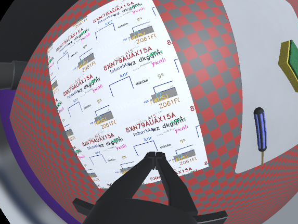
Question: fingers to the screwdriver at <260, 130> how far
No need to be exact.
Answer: approx. 16 cm

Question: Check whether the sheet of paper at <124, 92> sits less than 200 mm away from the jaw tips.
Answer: yes

